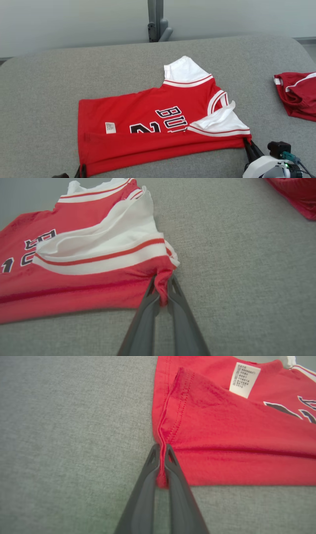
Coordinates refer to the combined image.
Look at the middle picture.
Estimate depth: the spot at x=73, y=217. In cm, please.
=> 19.7 centimeters
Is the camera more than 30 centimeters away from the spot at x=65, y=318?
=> no
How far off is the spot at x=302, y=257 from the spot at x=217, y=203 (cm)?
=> 10.4 centimeters
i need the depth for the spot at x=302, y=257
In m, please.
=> 0.105 meters
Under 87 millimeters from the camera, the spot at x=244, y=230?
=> no
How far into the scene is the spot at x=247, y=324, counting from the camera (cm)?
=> 9.1 centimeters
